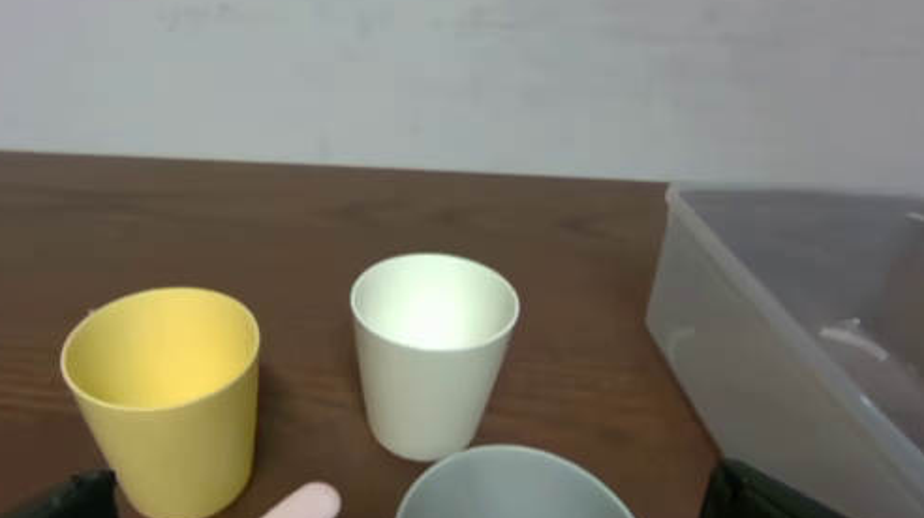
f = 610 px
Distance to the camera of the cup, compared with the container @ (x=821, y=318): closer.
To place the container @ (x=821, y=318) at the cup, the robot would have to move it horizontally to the left in the image.
